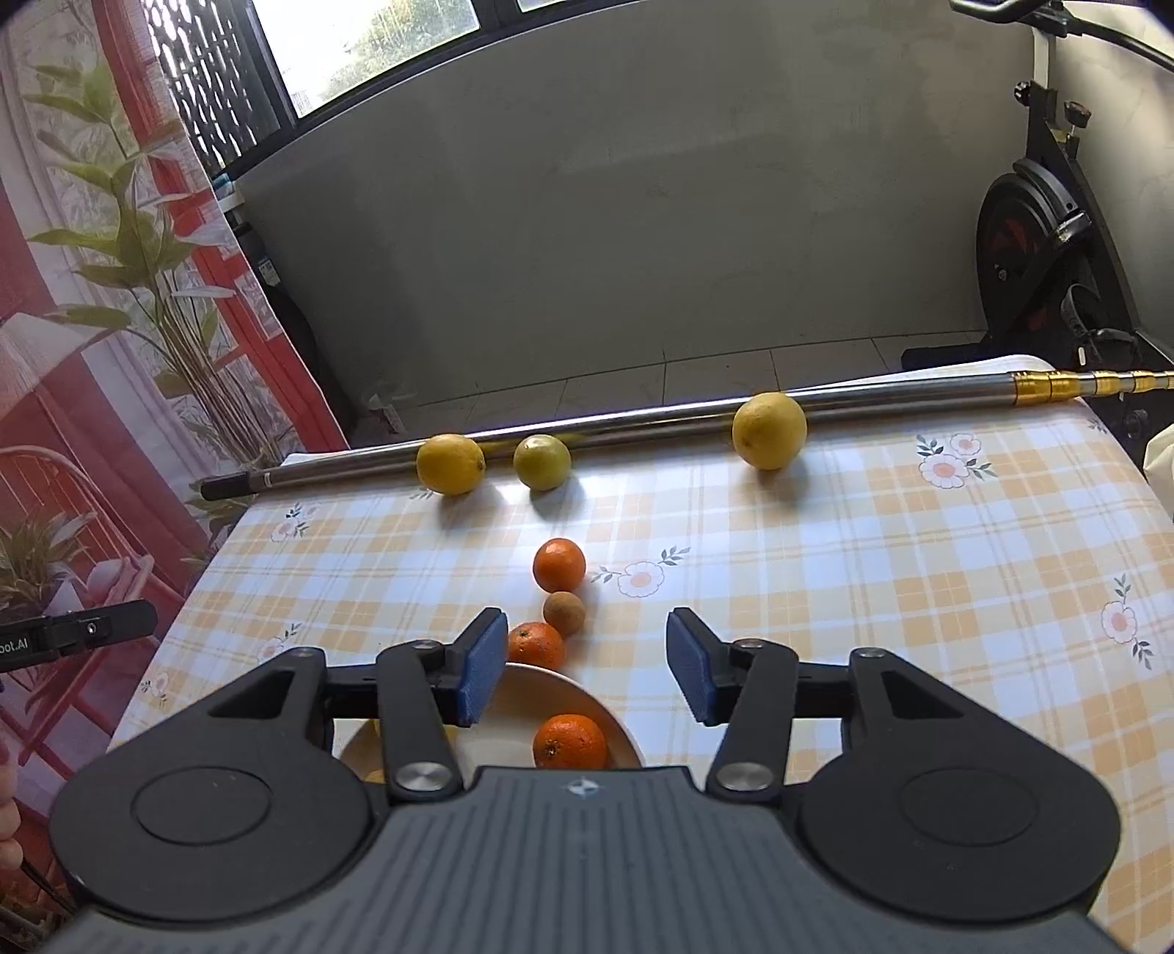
<question>If the long metal pole located at x=1009, y=389 is towed to the right on screen, is it being pulled toward the yellow-green fruit located at x=768, y=425?</question>
<answer>No</answer>
<question>With the origin at the big lemon located at x=540, y=459 and x increasing to the left in the image, is the long metal pole located at x=1009, y=389's x coordinate negative or positive?</question>
<answer>Negative</answer>
<question>Sorting the image centre and the yellow checked cloth located at x=1000, y=548 by x ascending, which comes first, the object or the centre?</question>
<answer>The centre</answer>
<question>Asked to hand over the right-hand one of the two as seen in the picture, which would you give, the big lemon located at x=540, y=459 or the yellow-green fruit located at x=768, y=425?</question>
<answer>The yellow-green fruit</answer>
